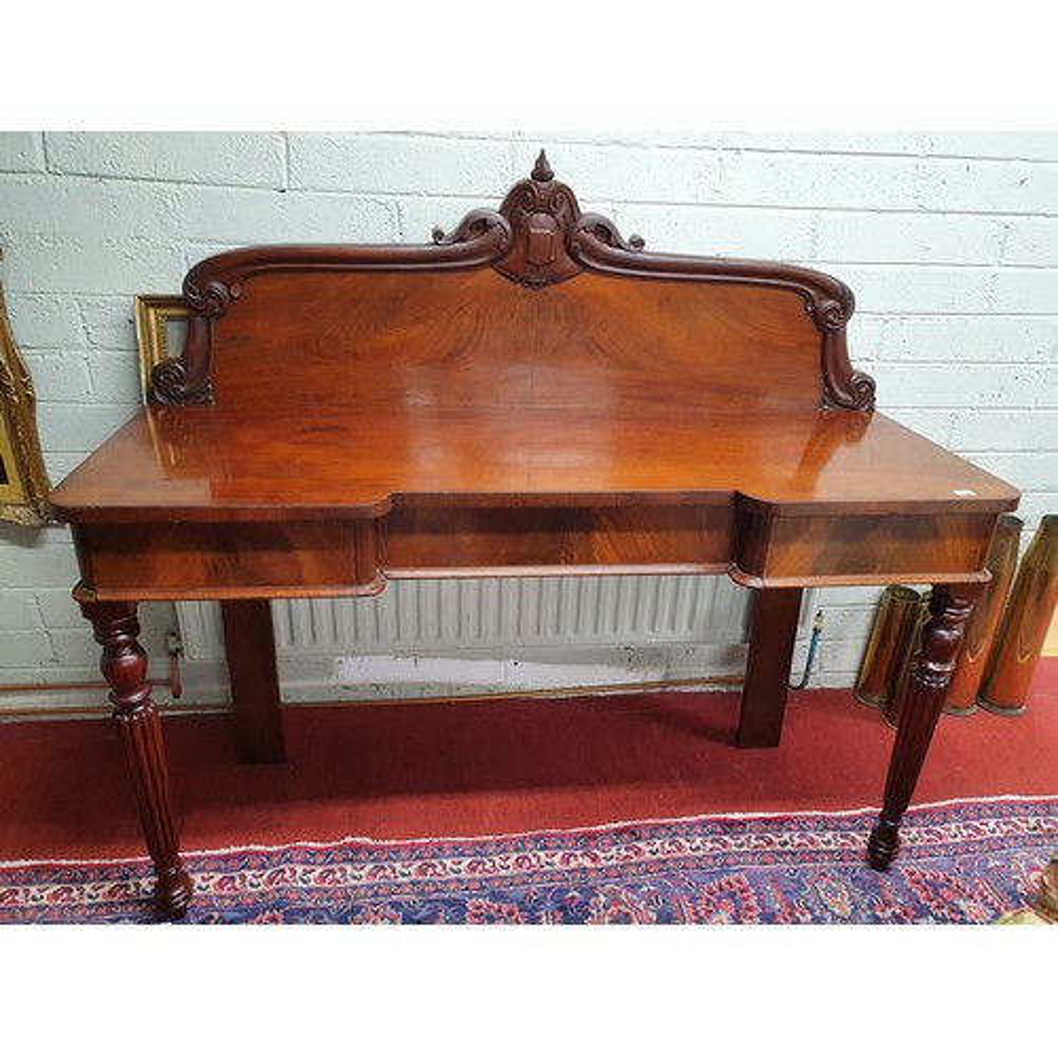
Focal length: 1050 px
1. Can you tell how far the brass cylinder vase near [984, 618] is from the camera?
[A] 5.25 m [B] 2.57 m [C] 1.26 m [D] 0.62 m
B
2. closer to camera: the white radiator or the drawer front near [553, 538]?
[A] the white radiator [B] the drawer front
B
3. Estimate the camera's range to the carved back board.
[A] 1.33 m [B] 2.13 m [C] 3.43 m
B
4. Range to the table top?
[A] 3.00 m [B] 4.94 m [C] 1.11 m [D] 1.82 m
D
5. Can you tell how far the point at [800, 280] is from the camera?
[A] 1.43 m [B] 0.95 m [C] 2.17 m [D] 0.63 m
C
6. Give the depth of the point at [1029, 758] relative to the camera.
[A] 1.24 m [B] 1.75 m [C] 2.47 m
C
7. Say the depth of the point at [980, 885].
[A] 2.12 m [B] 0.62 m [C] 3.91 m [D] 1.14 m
A
